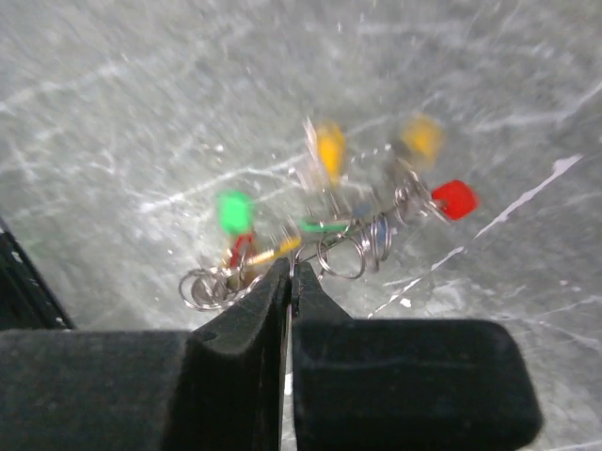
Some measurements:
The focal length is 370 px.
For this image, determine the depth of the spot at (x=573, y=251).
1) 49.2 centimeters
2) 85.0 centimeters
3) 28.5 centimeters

3

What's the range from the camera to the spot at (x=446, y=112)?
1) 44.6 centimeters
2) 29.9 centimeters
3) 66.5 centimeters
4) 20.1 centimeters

2

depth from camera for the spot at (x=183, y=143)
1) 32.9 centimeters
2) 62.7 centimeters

1

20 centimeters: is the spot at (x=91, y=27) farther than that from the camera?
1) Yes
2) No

1

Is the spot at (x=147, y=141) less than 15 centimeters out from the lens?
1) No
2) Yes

1

